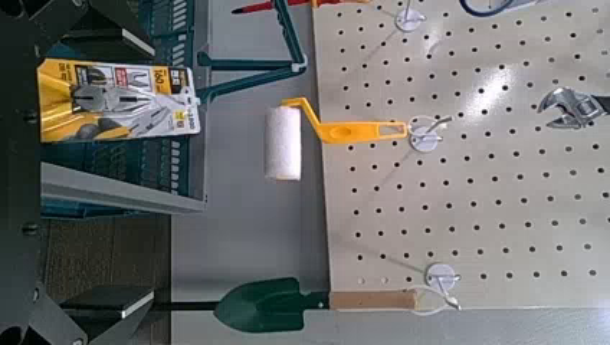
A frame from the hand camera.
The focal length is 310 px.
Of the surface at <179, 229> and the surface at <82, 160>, the surface at <82, 160> is higher.
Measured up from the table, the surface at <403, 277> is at 4.2 cm.
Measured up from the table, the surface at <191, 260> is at 0.0 cm.
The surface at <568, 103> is 12.9 cm above the table.
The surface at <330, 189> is 4.1 cm above the table.
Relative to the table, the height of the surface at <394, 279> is 4.3 cm.
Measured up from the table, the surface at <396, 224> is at 4.1 cm.
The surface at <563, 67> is 3.8 cm above the table.
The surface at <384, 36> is 3.6 cm above the table.
